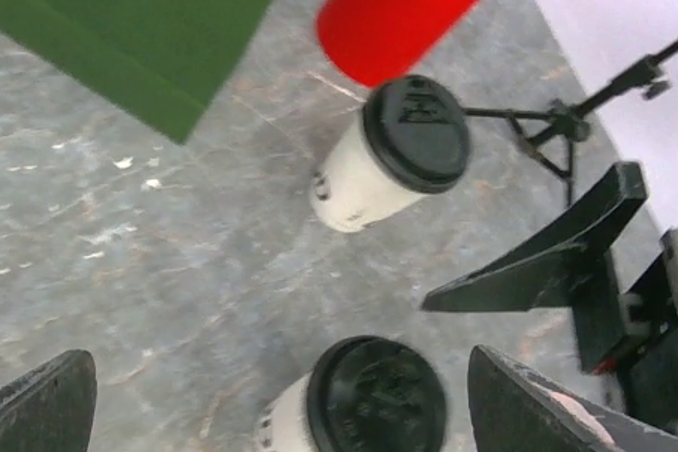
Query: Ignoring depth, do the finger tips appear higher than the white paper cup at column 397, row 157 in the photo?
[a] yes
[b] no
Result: [b] no
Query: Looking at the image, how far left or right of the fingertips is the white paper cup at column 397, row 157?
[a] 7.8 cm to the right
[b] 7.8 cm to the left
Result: [a] 7.8 cm to the right
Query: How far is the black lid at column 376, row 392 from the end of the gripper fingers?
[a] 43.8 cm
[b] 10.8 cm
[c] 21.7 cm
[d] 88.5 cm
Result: [c] 21.7 cm
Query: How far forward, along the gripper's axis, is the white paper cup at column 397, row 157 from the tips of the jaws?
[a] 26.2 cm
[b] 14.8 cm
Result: [a] 26.2 cm
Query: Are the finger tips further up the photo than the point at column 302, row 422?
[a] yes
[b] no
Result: [a] yes
